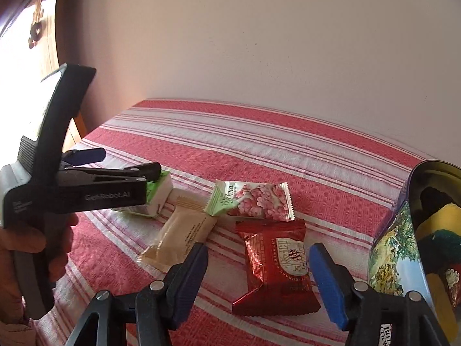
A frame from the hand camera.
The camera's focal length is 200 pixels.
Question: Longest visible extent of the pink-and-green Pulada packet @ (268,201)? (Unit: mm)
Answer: Somewhere around 73 mm.

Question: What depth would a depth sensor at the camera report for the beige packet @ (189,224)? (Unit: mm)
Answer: Around 157 mm.

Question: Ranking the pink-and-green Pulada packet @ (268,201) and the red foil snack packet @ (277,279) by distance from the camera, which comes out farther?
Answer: That's the pink-and-green Pulada packet.

